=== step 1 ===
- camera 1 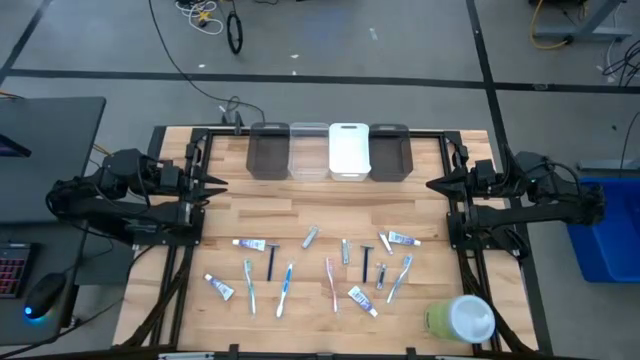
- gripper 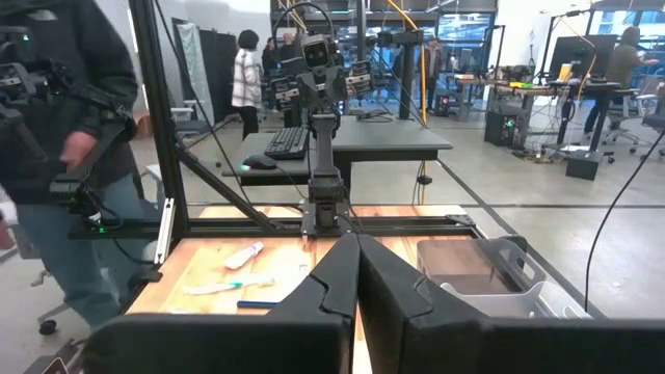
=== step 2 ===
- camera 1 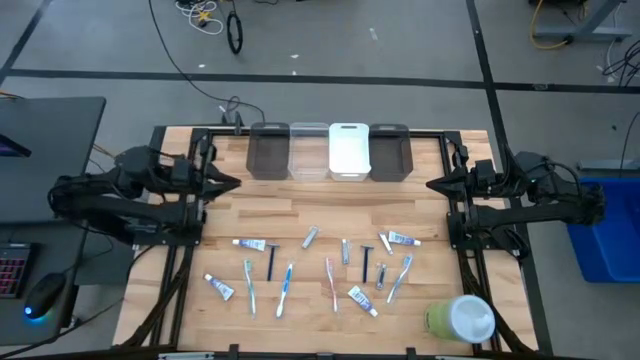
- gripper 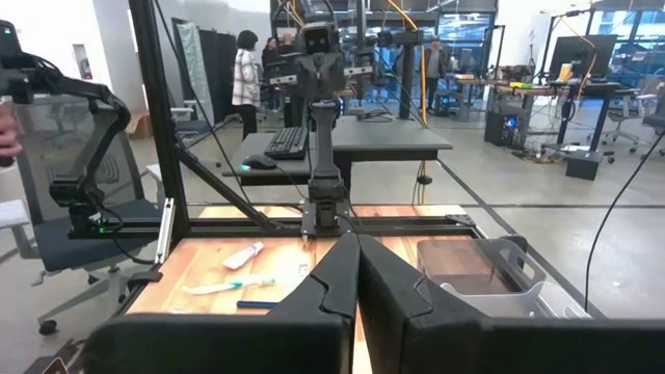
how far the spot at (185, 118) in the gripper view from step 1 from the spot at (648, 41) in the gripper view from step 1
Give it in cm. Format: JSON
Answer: {"answer_cm": 588}
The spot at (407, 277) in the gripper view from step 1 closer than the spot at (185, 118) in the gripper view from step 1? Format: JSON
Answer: {"answer": true}
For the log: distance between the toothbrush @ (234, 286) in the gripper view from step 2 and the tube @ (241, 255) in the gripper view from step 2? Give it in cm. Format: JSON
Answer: {"answer_cm": 10}
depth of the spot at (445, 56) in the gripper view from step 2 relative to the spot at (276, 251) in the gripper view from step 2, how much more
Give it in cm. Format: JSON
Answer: {"answer_cm": 424}
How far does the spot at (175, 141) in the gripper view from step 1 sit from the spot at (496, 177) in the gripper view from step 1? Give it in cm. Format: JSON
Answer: {"answer_cm": 367}
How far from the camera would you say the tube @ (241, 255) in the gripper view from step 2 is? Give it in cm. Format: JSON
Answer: {"answer_cm": 75}
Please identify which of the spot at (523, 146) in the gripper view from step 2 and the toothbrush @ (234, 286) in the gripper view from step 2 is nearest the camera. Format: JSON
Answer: {"answer": "toothbrush @ (234, 286) in the gripper view from step 2"}
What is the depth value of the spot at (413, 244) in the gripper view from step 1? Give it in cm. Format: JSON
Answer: {"answer_cm": 80}
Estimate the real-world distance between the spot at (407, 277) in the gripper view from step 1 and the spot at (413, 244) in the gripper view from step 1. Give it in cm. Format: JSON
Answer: {"answer_cm": 76}
